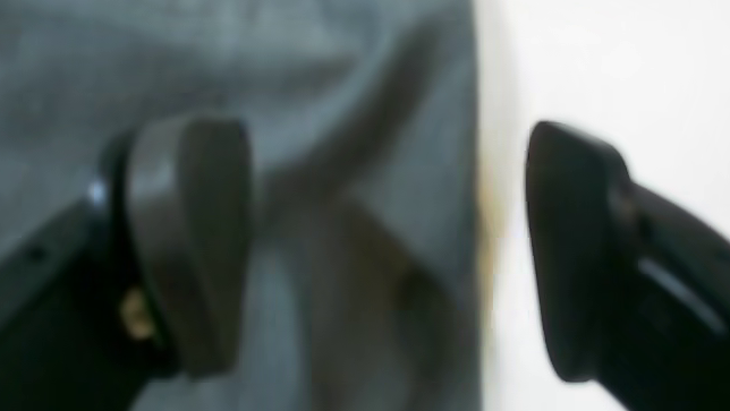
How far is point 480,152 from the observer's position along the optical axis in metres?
0.14

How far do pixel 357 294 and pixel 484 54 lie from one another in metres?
0.06

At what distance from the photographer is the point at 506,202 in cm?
14.0

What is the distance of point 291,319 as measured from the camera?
0.474 feet

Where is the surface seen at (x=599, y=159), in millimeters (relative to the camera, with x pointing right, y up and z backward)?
(33, 6, -85)

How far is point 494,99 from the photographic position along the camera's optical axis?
0.466ft

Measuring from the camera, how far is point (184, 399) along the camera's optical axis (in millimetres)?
148

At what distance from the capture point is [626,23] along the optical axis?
0.460ft

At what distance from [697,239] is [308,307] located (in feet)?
0.29

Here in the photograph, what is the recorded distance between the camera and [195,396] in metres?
0.15

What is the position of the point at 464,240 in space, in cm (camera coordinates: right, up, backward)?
(2.3, -0.8, -14.0)

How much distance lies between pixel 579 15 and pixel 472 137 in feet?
0.12

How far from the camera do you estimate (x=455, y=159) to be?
0.14m

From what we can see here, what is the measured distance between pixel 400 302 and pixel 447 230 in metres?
0.02

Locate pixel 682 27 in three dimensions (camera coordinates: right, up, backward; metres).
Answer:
(0.072, 0.040, -0.139)

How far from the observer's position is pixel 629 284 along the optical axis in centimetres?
7.8
